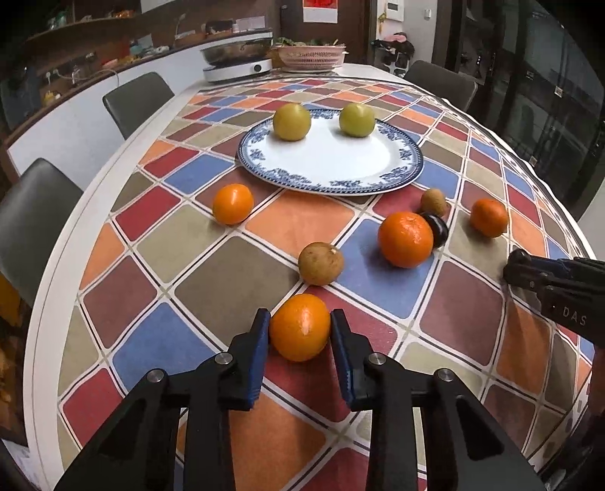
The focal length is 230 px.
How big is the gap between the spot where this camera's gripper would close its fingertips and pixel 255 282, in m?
0.04

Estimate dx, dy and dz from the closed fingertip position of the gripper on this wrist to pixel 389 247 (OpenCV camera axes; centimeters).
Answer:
(5.8, -4.1, 1.1)

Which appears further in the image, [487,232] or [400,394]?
[487,232]

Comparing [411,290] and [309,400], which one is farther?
[411,290]

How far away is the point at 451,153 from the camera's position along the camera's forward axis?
27.0cm

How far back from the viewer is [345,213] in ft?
0.62

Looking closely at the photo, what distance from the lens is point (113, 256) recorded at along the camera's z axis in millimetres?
172

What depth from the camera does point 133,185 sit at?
0.790ft

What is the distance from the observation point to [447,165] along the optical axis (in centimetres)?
24.6

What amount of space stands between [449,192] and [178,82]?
6.753 feet

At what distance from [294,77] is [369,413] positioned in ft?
2.53

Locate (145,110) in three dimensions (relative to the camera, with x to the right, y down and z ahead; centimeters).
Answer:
(-56.2, -53.1, 57.9)

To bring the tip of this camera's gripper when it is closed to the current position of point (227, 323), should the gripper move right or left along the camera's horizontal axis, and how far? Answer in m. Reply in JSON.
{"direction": "left", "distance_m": 0.045}

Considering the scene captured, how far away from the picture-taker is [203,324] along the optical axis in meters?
0.14

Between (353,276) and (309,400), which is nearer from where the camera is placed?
(309,400)

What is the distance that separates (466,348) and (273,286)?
0.14 m

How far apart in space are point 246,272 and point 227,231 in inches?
1.76

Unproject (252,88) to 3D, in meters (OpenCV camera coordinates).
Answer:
(-0.123, -0.438, 0.482)

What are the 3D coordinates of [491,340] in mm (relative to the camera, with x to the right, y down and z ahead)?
(139, 61, 118)

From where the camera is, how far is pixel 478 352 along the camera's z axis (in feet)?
0.38

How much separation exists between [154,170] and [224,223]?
0.19 m

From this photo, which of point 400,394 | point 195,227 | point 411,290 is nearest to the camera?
point 400,394

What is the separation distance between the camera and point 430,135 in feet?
0.99

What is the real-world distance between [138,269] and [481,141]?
596 millimetres

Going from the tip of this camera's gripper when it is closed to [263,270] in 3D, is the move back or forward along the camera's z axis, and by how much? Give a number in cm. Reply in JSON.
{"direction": "forward", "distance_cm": 3.0}

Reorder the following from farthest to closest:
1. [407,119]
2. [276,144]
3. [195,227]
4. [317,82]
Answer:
[317,82] → [407,119] → [276,144] → [195,227]

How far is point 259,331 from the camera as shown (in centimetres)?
9.7
